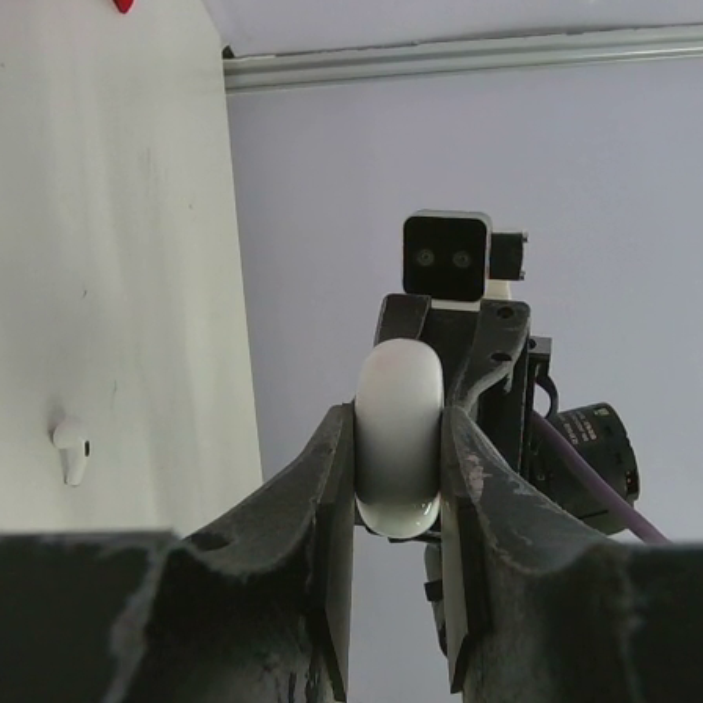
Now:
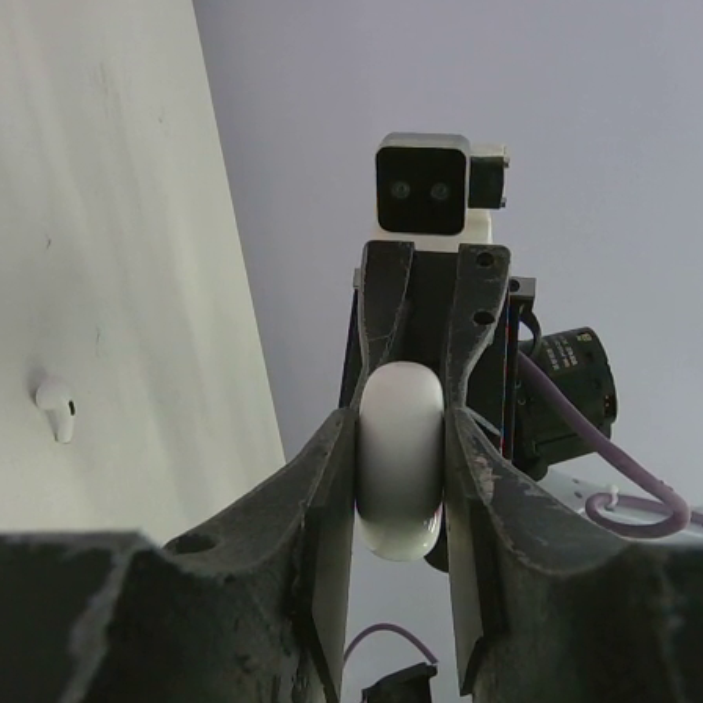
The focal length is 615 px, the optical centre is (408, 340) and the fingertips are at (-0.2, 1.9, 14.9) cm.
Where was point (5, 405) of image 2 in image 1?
[24, 436]
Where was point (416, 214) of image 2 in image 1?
[438, 280]
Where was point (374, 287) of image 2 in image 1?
[390, 326]
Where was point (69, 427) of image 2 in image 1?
[81, 469]
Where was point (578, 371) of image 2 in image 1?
[597, 445]
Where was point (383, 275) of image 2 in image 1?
[399, 318]
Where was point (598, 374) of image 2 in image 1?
[618, 448]
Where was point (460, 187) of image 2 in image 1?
[481, 257]
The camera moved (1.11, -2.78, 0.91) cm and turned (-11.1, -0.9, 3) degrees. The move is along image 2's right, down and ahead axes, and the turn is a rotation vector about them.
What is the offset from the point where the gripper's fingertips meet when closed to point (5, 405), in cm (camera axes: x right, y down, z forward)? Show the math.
Same point in image 1: (24, 436)
Lens distortion: small
Corrected for the turn = (24, 436) rotated by (11.1, 0.9, -3) degrees = (45, 335)
Shift in y = 335 - 405 = -70 px
Pixels from centre = 335 - 340 = -5 px
Depth = (focal length * move down - pixels from centre * move ahead) / shift = (615 * (-2.78) - (-5) * 0.91) / (-70) = (-1709.7 - (-4.55)) / (-70) = -1705.15 / (-70) = 24.4 cm
Right of the camera ≈ -16.2 cm
Down from the camera ≈ 2.6 cm
From the fingertips = (right, down, depth) - fingertips = (-16.2, 2.6, 24.4) - (-0.2, 1.9, 14.9) = (-16.0, 0.7, 9.5) cm
Between the fingers? no
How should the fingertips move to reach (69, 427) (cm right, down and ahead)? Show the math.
Same point in image 1: (81, 469)
Lens distortion: small
Corrected for the turn = (81, 469) rotated by (11.1, 0.9, -3) degrees = (105, 364)
Shift in y = 364 - 427 = -63 px
Pixels from centre = 364 - 340 = 24 px
Depth = (focal length * move down - pixels from centre * move ahead) / shift = (615 * (-2.78) - 24 * 0.91) / (-63) = (-1709.7 - 21.84) / (-63) = -1731.54 / (-63) = 27.5 cm
Right of the camera = (x - centre x) * depth / focal length = (69 - 408) * 27.5 / 615 = -15.2 cm
Down from the camera = (y - centre y) * depth / focal length = (427 - 340) * 27.5 / 615 = 3.9 cm
From the fingertips = (right, down, depth) - fingertips = (-15.2, 3.9, 27.5) - (-0.2, 1.9, 14.9) = (-15.0, 2.0, 12.6) cm
Between the fingers? no
